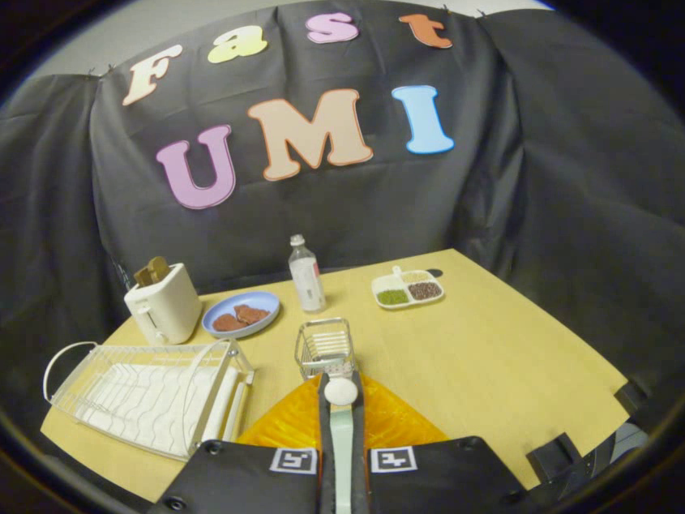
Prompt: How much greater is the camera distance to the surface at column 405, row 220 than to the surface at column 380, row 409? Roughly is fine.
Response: 79 centimetres.

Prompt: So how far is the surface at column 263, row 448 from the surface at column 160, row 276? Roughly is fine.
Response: 67 centimetres.

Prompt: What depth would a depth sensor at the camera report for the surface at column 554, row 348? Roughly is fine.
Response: 31 centimetres.

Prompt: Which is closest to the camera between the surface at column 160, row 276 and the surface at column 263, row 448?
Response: The surface at column 263, row 448.

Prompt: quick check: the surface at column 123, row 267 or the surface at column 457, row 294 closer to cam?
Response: The surface at column 457, row 294.

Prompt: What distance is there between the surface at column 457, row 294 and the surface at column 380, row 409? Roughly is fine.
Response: 51 centimetres.

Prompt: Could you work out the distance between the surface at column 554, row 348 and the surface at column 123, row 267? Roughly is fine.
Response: 141 centimetres.

